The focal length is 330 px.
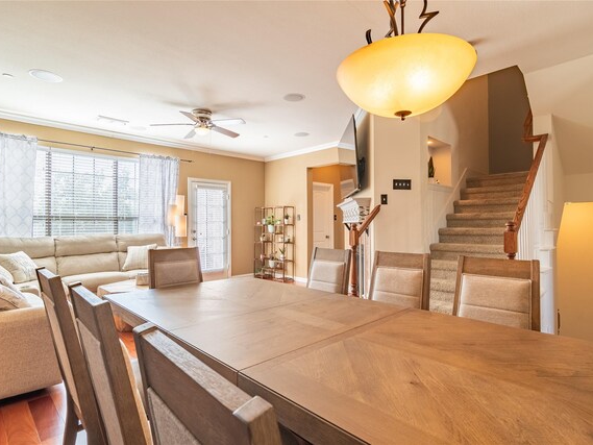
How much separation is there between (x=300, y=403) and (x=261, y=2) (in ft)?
7.46

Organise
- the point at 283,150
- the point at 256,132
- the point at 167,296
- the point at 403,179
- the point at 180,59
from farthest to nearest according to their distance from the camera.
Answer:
the point at 283,150 > the point at 256,132 > the point at 403,179 > the point at 180,59 > the point at 167,296

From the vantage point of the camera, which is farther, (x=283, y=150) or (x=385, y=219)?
(x=283, y=150)

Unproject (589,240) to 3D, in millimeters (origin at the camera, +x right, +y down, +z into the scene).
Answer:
(4365, 263, 4741)

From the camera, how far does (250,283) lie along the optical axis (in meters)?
2.30

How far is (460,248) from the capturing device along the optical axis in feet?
12.6

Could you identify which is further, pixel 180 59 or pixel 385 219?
pixel 385 219

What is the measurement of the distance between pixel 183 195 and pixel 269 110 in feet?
8.88

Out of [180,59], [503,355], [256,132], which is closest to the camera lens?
[503,355]

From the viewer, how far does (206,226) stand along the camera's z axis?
20.9 ft

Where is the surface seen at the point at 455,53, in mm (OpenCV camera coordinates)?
(618, -653, 1244)

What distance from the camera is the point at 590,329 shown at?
15.6ft

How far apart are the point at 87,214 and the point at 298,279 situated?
3781 mm

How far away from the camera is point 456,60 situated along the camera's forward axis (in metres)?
1.27

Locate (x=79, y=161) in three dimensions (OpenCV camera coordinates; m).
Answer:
(-3.29, -0.94, 5.03)

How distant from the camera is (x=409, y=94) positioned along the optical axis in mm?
1330

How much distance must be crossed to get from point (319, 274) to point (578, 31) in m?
2.62

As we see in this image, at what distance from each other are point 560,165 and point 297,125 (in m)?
3.37

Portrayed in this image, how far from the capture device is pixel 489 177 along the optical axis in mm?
4828

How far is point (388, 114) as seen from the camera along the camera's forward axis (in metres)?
1.52

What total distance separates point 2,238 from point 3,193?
599 millimetres

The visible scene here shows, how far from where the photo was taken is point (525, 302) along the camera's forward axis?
146 centimetres

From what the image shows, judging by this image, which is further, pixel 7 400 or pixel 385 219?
pixel 385 219
